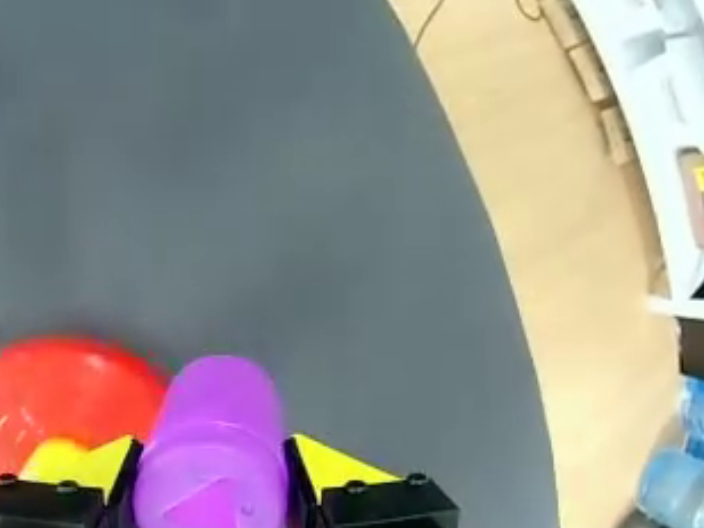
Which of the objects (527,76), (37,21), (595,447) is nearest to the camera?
(37,21)

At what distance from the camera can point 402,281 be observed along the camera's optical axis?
325mm

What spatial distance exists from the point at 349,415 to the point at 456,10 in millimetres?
1159

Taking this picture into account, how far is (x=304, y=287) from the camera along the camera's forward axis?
0.30 meters

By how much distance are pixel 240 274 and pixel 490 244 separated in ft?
0.59

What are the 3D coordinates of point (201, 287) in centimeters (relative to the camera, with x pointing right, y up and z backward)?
(-9.2, -1.5, -28.6)

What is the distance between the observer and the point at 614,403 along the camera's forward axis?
1.34m

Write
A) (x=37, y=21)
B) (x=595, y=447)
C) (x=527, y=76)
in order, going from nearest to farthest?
(x=37, y=21) → (x=527, y=76) → (x=595, y=447)

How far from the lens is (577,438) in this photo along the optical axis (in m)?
1.30

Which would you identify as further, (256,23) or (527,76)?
(527,76)

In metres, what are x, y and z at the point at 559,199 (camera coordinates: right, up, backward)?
(0.578, 0.173, -1.232)

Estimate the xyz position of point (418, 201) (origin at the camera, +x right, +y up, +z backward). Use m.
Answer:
(0.046, 0.042, -0.327)

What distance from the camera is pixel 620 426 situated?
1364 millimetres

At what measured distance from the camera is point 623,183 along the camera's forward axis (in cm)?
131.0

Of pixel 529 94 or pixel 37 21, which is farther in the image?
pixel 529 94

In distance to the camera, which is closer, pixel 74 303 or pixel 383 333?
pixel 74 303

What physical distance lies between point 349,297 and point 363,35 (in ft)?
0.59

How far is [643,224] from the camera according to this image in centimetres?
134.5

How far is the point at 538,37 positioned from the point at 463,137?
0.44 metres

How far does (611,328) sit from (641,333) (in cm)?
16.5

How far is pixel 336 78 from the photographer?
0.31m

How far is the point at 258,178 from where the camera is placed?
0.964 ft

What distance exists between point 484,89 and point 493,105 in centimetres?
4.6
